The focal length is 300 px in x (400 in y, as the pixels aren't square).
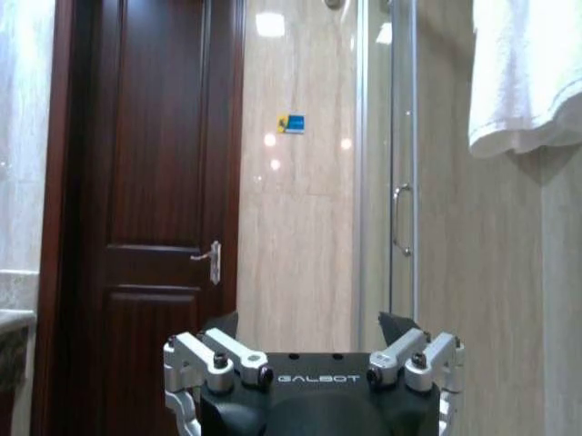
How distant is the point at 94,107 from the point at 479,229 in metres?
1.869

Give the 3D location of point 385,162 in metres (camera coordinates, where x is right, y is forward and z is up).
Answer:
(0.387, 1.260, 0.188)

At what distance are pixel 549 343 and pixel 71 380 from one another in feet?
6.889

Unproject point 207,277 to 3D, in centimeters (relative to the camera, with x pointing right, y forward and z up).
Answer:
(-40.3, 137.4, -19.8)

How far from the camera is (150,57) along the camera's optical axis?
1422 mm

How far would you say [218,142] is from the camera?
1411 millimetres

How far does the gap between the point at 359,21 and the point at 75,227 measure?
1483 millimetres

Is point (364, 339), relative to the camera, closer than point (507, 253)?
Yes

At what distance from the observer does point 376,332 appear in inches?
48.80

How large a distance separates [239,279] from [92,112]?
92.8 cm

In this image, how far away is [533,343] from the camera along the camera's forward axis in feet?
4.351

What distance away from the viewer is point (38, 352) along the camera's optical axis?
1211mm

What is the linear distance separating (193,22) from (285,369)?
5.283 ft

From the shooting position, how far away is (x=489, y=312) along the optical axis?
1.352 metres

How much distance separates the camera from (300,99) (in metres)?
1.352

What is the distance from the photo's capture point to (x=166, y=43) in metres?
1.431

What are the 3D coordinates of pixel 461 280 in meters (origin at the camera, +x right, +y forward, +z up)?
(0.771, 1.355, -0.206)

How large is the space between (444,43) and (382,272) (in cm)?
89.3

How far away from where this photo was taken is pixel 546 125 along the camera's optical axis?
21.72 inches
